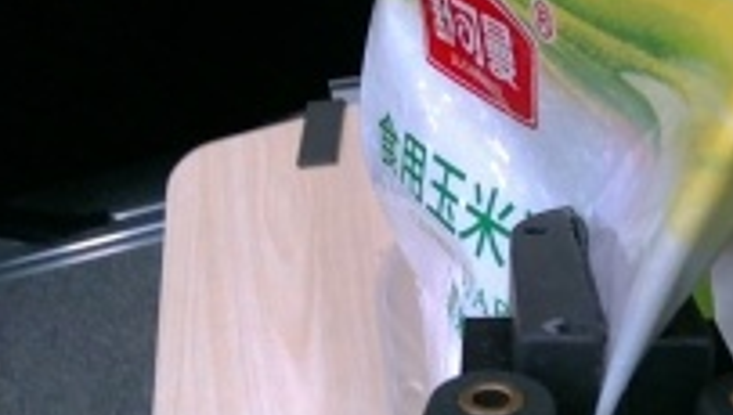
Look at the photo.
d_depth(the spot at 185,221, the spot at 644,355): 34.9cm.
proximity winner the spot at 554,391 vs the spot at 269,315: The spot at 554,391.
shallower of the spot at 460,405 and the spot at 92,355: The spot at 460,405.
